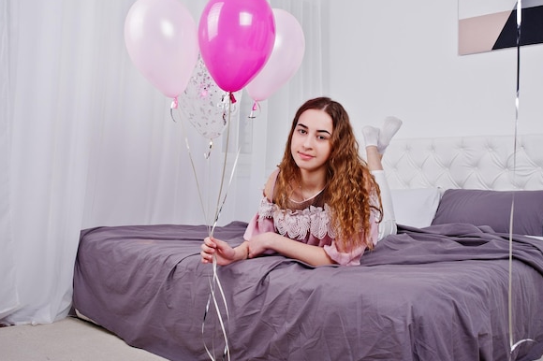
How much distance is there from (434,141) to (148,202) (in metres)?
1.85

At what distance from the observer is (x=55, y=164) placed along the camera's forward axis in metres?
2.66

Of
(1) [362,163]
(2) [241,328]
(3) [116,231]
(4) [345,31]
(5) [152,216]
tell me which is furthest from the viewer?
(4) [345,31]

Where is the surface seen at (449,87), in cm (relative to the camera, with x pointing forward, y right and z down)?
(358, 116, -61)

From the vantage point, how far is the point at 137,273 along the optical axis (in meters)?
2.22

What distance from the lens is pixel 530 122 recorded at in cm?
285

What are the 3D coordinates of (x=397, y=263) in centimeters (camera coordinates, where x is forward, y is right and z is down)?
(195, 45, 29)

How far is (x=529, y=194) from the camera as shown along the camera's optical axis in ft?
9.31

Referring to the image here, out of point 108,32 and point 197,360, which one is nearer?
point 197,360

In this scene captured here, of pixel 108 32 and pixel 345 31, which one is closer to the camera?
pixel 108 32

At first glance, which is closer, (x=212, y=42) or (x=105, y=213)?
(x=212, y=42)

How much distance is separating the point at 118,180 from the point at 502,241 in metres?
1.95

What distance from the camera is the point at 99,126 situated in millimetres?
2847

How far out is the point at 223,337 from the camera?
5.85ft

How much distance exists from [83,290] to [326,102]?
1455 millimetres

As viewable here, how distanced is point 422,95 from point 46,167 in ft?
7.90

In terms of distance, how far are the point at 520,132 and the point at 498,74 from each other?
513mm

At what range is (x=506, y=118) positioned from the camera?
3269mm

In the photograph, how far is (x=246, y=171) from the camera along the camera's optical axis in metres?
3.76

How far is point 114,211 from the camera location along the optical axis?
3025mm

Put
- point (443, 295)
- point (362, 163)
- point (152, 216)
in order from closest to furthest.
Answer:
point (443, 295) < point (362, 163) < point (152, 216)

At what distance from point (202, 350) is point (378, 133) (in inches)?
57.4

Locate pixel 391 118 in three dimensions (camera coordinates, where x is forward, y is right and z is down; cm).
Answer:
(275, 60, -31)
